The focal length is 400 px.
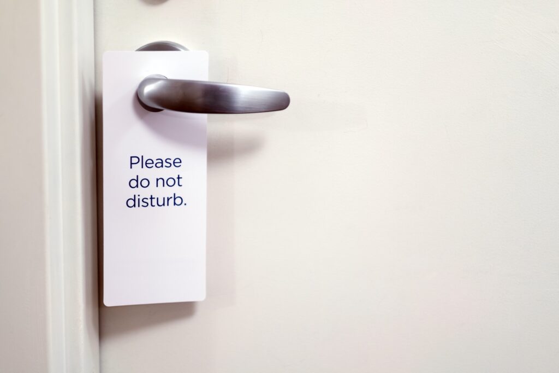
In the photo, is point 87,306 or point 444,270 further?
point 444,270

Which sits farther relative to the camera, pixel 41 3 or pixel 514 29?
pixel 514 29

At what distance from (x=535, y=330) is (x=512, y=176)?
154 millimetres

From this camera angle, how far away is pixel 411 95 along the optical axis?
36cm

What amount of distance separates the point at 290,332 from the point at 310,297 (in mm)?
37

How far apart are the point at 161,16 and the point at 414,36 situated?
0.21 meters

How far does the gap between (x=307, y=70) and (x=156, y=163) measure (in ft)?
0.48

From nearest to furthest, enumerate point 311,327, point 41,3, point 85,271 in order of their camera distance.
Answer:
1. point 41,3
2. point 85,271
3. point 311,327

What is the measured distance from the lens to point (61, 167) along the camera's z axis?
28 centimetres

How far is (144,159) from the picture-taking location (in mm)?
313

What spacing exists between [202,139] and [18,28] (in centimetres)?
14

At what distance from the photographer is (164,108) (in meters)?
0.29

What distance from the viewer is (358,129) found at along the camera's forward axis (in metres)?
0.36

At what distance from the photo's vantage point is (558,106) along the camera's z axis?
38 cm

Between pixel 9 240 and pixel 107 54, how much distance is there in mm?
148

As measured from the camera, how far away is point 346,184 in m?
0.36

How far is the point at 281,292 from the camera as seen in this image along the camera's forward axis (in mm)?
362

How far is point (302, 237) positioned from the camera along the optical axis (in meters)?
0.36

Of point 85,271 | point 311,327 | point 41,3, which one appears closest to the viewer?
point 41,3

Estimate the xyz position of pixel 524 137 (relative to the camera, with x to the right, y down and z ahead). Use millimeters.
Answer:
(228, -46, 377)

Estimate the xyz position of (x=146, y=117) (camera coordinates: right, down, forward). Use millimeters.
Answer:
(-103, -53, 312)

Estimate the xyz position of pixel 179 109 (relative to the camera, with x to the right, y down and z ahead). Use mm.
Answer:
(-70, -54, 285)
